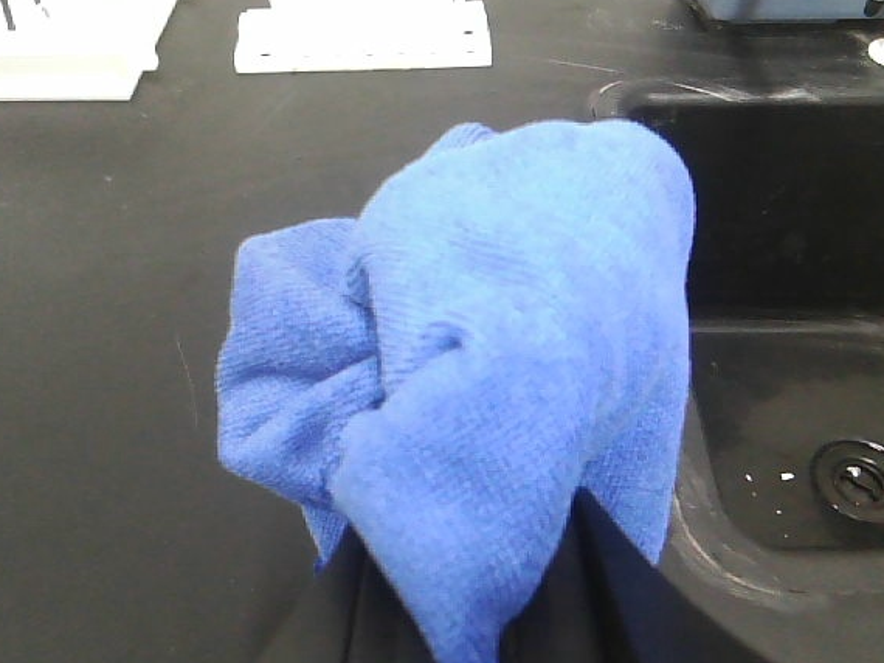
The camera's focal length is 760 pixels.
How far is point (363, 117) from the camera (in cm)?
62.0
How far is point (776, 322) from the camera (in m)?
0.81
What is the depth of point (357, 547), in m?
0.10
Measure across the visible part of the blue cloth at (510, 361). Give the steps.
Actual size ≈ 8.8 cm
Edges: (314, 536), (692, 199)
Size in the image = √((692 − 314)² + (536 − 199)²) = 506 px
